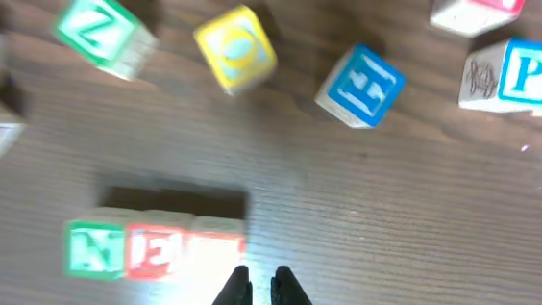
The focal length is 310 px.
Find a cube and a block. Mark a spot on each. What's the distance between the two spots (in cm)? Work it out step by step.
Cube: pixel (99, 29), depth ≈ 14.8 cm
Block: pixel (232, 38), depth ≈ 15.0 cm
Offset in the image plane ≈ 6.3 cm
Depth offset = 15.0 - 14.8 = 0.2 cm
Straight-line distance = √(offset in the image plane² + depth offset²) = √(6.3² + 0.2²) = 6.3 cm
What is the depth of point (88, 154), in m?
0.185
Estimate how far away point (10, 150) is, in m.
0.183
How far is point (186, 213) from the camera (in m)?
0.191
